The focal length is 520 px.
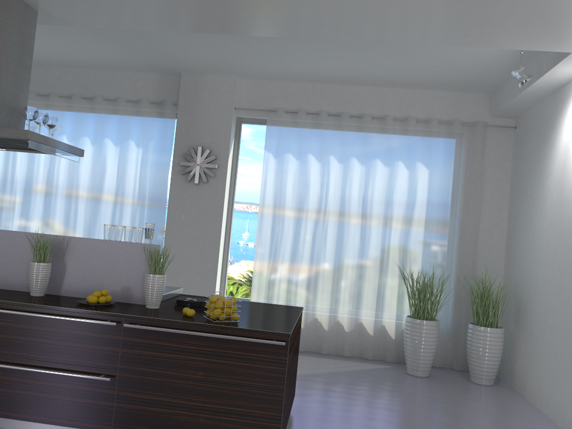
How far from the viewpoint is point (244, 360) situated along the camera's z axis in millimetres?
3262

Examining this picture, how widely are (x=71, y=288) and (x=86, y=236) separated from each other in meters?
3.24

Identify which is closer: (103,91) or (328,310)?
(328,310)

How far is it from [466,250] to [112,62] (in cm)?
514

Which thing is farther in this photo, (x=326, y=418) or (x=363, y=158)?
(x=363, y=158)

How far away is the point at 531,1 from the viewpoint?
352 cm

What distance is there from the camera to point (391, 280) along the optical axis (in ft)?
21.5

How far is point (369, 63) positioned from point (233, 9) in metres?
2.26

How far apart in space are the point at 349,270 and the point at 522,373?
2.24 metres

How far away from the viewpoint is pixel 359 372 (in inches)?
231

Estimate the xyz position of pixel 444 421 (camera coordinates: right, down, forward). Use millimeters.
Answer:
(1356, 1776, 4443)

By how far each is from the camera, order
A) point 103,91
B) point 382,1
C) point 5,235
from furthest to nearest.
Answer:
point 103,91 → point 5,235 → point 382,1

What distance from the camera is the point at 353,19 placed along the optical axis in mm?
4063

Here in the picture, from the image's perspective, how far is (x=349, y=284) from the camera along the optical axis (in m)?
6.58

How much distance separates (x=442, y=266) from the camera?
255 inches

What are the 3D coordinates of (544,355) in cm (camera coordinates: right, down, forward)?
(252, 137, 507)

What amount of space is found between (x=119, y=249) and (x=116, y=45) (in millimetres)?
3221

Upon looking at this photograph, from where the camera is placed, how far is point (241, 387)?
3256mm

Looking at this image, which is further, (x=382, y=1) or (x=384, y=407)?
(x=384, y=407)

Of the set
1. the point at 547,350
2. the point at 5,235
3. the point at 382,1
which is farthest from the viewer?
the point at 547,350

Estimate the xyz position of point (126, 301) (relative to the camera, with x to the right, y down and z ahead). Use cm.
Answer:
(-119, 64, 384)

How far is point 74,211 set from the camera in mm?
7009

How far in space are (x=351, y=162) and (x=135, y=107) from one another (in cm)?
302
